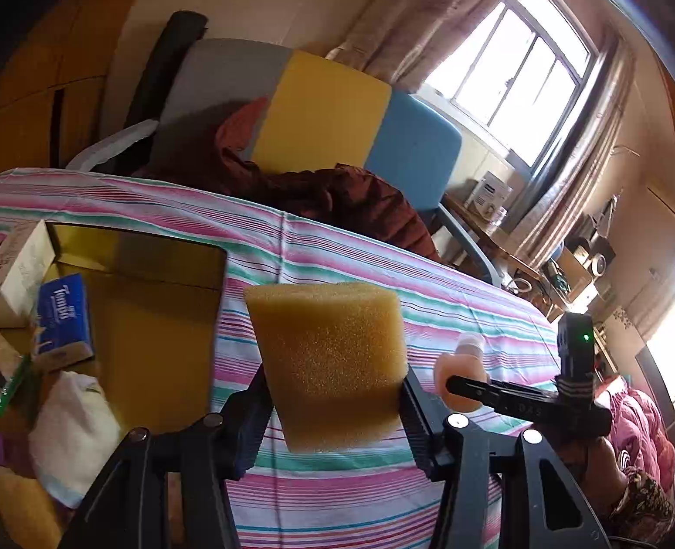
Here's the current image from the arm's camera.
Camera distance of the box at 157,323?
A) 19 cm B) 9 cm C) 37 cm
A) 19 cm
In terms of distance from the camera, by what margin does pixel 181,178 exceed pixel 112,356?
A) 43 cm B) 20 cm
A) 43 cm
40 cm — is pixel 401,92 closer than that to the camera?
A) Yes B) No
B) No
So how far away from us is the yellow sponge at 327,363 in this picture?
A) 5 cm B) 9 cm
B) 9 cm
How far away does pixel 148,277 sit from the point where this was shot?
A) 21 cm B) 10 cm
A) 21 cm
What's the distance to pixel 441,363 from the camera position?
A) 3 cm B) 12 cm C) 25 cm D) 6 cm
C) 25 cm
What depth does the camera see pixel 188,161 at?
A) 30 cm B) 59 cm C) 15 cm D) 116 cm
B) 59 cm
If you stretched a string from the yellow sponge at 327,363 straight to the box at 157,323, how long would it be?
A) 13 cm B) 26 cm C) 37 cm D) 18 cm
D) 18 cm
